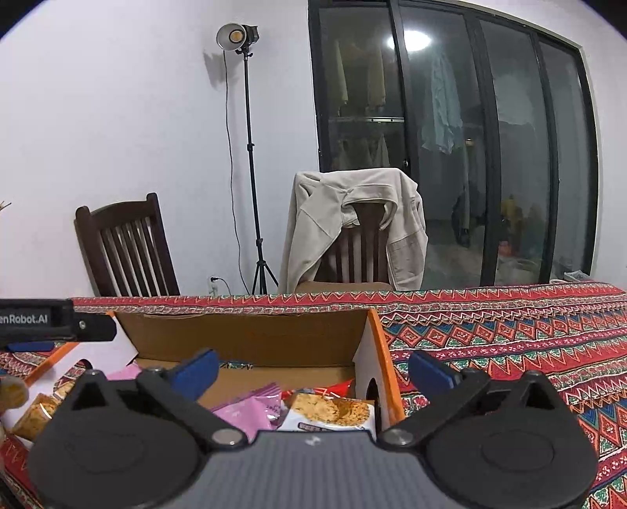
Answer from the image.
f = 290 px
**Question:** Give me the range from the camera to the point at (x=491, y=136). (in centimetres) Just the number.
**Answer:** 148.6

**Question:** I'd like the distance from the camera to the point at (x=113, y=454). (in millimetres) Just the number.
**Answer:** 40

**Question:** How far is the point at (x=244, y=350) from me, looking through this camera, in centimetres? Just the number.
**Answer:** 31.1

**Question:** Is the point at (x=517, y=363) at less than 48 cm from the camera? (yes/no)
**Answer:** yes

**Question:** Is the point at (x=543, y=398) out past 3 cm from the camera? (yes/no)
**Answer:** yes

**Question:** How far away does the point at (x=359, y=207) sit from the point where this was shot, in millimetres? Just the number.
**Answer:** 1084

